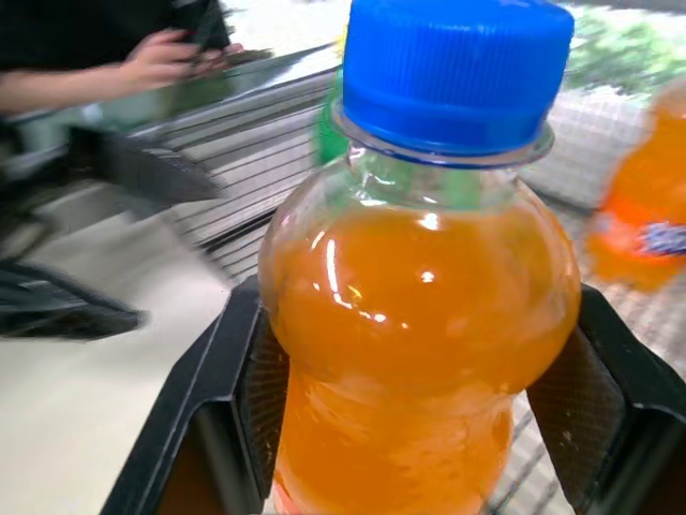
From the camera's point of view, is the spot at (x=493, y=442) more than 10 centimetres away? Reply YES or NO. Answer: NO
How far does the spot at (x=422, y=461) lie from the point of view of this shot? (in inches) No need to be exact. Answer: It's about 3 inches away.
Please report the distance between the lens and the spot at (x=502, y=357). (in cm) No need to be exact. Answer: Around 6 centimetres.
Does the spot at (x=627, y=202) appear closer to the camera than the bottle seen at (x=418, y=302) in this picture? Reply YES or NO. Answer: NO
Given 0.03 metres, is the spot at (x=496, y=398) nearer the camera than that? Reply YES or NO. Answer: NO
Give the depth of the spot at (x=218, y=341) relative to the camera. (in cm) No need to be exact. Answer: I'd say 7 centimetres.
